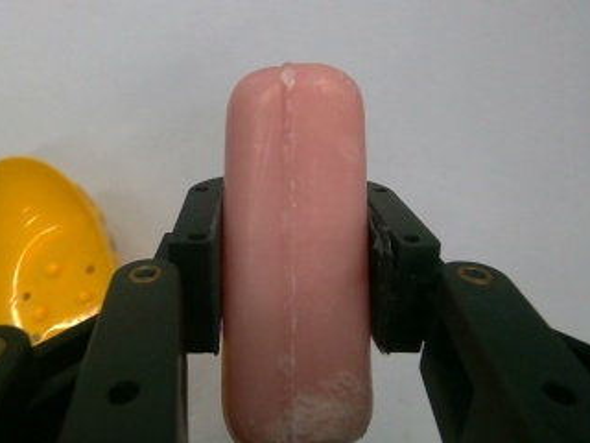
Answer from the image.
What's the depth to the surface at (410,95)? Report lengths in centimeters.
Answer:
26.6
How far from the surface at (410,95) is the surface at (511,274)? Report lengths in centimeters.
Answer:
12.5
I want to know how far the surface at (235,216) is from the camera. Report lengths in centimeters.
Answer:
8.4
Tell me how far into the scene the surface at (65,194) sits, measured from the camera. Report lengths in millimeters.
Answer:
176
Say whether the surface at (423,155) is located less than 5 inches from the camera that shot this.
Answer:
Nope.
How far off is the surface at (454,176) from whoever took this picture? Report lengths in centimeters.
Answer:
25.2
